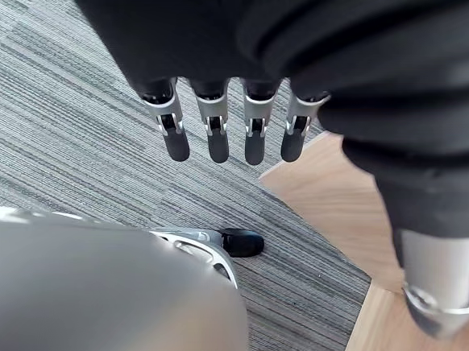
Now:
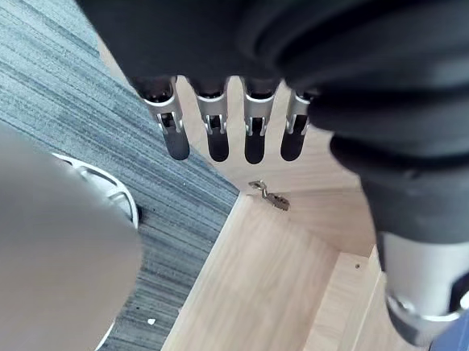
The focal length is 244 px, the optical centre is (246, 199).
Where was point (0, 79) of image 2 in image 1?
[179, 202]
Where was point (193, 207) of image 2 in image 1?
[329, 298]
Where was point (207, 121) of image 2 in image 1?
on the gripper
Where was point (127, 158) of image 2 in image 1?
[272, 256]
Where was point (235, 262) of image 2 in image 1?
out of view
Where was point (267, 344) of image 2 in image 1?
out of view
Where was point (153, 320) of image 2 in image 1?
out of view
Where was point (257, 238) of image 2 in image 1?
[400, 336]
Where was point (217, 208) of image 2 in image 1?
[351, 297]
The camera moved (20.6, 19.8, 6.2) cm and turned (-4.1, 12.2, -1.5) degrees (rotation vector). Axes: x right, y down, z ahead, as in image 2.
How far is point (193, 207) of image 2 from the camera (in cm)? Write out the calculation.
In image 1: (329, 298)
Lens distortion: small
With the camera's turn undone = (329, 298) rotated by (4.1, -12.2, 1.5) degrees = (271, 276)
Shift in x = 271 − 193 = 78 px
Pixels from centre = 271 − 246 = 25 px
Depth = (focal length × move right − pixels from centre × move ahead) ÷ shift = (244 × 20.6 − 25 × 6.2) ÷ 78 = (5026.4 − 155) ÷ 78 = 4871.4 ÷ 78 = 62.5 cm
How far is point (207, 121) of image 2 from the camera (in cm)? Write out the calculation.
In image 1: it moves with the camera, so can't triangulate
Estimated depth ≈ 14.2 cm
